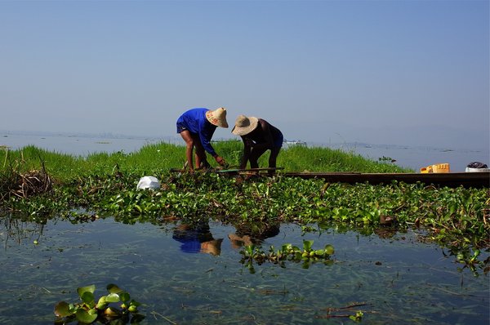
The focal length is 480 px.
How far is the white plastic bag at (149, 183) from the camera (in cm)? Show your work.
Edge pixels: (137, 183), (160, 184)
Physical size ≈ 39.8 cm
Size in pixels = sqrt((160 - 137)^2 + (184 - 183)^2) = 23 px
Distance from the camera = focal length * physical size / size in pixels = 480 * 39.8 / 23 = 830.6 cm
